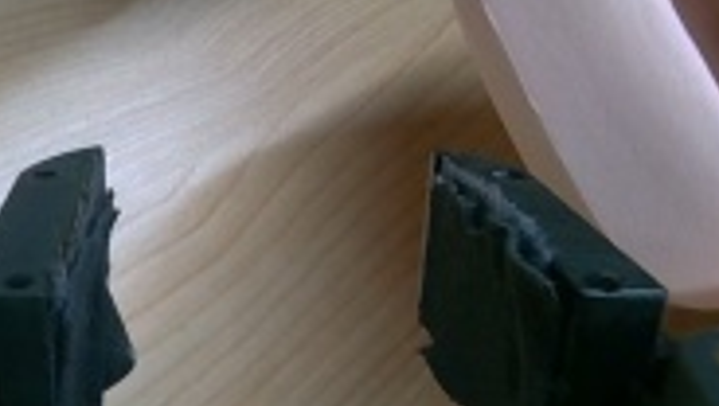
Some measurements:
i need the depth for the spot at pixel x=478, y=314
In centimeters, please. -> 9.8
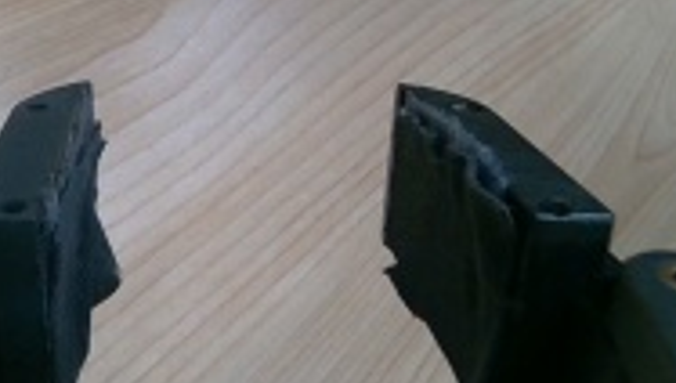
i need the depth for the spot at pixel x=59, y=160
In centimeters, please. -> 8.3
